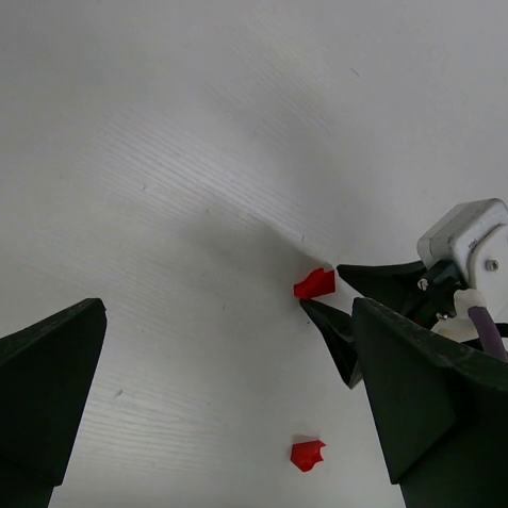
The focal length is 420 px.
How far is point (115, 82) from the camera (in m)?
0.26
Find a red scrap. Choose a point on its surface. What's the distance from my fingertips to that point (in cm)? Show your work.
Where the fingertips would meet: at (225, 307), depth: about 14.9 cm
Red scrap: at (306, 455), depth: about 36.7 cm
Ahead = object depth - fingertip depth = 36.7 - 14.9 = 21.8 cm
Right of the fingertips: about 6.3 cm
Down from the fingertips: about 15.5 cm
Total distance = sqrt(ahead^2 + right^2 + down^2) = sqrt(21.8^2 + 6.3^2 + 15.5^2) = 27.5 cm
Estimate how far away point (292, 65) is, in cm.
31.9
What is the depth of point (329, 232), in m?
0.36
